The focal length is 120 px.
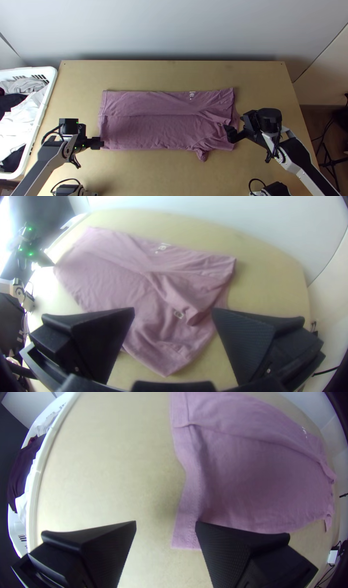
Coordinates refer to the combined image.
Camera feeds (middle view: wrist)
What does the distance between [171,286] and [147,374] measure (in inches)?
7.21

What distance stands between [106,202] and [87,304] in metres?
0.841

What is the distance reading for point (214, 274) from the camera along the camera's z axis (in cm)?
28.0

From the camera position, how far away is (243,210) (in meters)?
0.405

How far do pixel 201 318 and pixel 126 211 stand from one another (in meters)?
0.619

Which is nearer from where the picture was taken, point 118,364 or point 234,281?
point 118,364

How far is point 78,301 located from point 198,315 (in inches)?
12.00

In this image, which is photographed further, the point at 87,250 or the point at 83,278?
the point at 87,250

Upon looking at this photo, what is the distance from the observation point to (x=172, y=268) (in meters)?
0.307

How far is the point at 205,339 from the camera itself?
20.7 centimetres

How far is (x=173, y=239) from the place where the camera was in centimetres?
37.6

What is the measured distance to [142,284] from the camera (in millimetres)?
282

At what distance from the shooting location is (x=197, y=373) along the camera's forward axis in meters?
0.171

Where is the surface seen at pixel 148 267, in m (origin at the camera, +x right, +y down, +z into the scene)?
(-0.065, -0.030, 0.311)

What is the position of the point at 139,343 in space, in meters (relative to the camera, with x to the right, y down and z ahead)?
(-0.060, 0.112, 0.191)

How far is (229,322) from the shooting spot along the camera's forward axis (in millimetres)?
77

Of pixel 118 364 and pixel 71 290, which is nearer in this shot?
pixel 118 364
